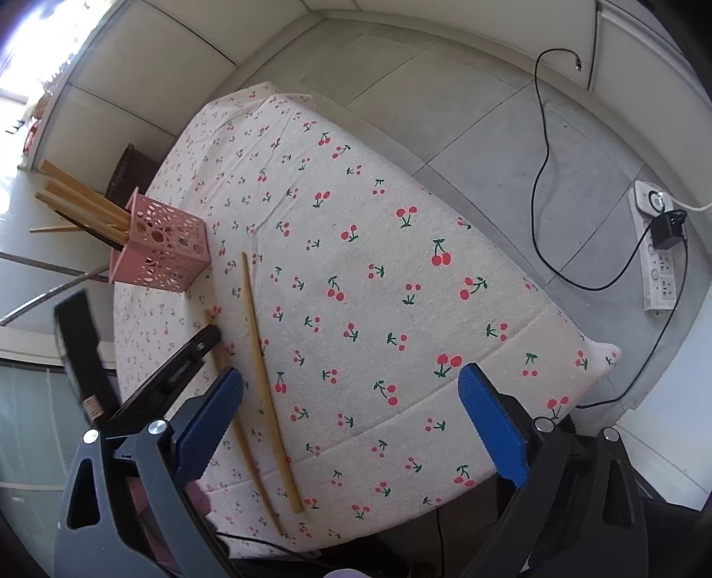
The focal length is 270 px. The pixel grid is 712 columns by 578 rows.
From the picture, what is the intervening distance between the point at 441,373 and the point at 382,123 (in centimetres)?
54.9

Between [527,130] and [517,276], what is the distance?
440 millimetres

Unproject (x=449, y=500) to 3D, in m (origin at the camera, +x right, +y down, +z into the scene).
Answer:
(0.065, 0.136, 0.134)

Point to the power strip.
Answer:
(656,254)

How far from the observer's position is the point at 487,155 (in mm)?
401

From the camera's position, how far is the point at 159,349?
30.9cm

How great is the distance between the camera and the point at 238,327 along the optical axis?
0.23m

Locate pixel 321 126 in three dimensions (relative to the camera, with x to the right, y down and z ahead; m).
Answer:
(-0.029, -0.162, 0.230)

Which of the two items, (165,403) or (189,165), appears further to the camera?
(189,165)

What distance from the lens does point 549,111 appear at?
34.2 centimetres

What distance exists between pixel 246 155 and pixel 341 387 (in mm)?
271

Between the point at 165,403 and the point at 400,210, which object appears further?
the point at 400,210

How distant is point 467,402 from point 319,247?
0.490ft

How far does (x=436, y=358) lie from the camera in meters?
0.15

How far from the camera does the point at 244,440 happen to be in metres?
0.21

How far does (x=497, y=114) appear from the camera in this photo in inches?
15.57

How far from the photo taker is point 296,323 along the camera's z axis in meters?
0.20

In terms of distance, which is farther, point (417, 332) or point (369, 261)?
point (369, 261)
